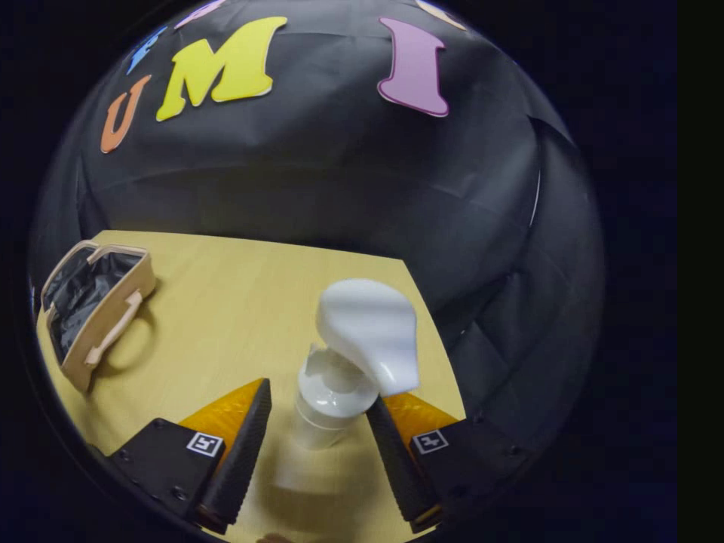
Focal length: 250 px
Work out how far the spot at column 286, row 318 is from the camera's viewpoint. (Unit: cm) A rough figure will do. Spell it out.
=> Thirty-four centimetres
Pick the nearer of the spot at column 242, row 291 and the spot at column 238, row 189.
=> The spot at column 242, row 291
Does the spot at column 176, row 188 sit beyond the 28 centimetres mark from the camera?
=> Yep
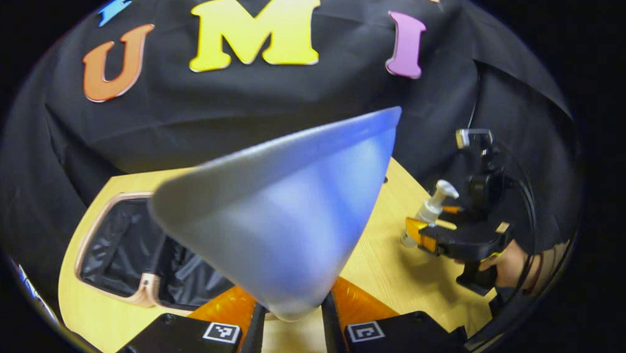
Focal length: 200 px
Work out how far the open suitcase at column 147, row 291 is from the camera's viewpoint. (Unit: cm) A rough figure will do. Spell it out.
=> Seventeen centimetres
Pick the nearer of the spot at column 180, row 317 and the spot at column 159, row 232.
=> The spot at column 180, row 317
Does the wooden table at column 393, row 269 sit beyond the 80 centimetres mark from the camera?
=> Nope
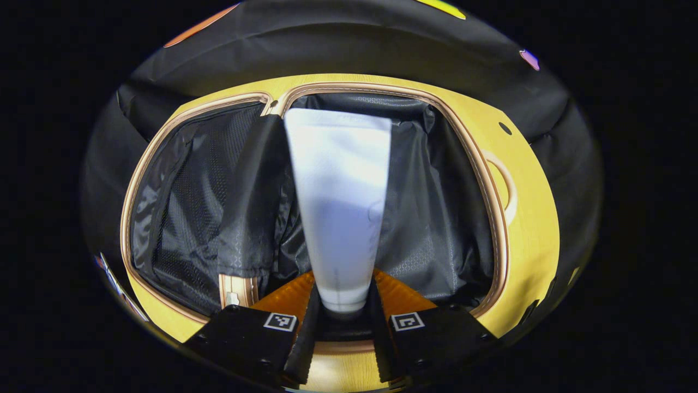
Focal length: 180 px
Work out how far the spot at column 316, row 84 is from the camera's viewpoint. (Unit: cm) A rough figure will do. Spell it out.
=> Eighteen centimetres
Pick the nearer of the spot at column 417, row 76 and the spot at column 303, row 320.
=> The spot at column 303, row 320
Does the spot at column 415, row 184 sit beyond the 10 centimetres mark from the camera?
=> Yep
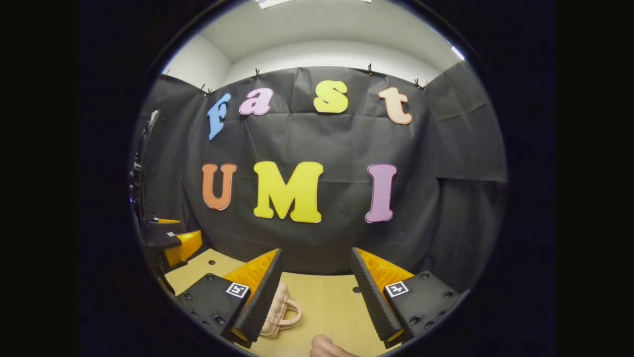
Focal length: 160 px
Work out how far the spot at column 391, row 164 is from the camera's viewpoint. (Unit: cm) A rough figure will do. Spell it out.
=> Seventy-four centimetres
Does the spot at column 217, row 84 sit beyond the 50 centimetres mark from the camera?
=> Yep
